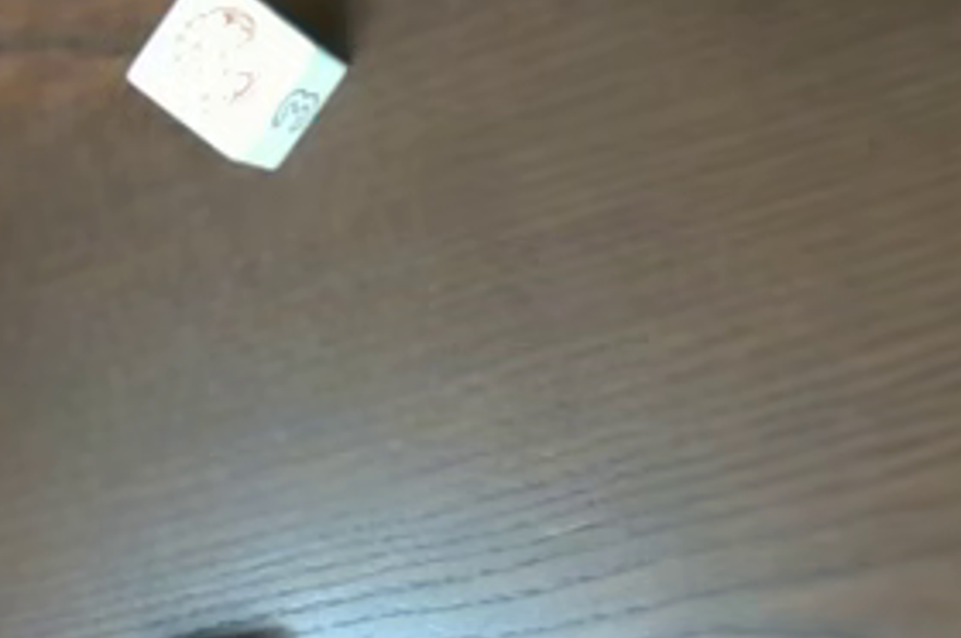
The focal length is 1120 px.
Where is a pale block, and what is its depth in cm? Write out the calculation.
Location: (231, 70)
Edges: (194, 127), (278, 15)
Apparent size = sqrt((278 - 194)^2 + (127 - 15)^2) = 140 px
Actual size: about 3.0 cm
Distance = focal length * actual size / apparent size = 1120 * 3.0 / 140 = 24.0 cm
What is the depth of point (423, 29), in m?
0.263
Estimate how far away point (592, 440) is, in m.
0.275
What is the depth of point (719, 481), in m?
0.276
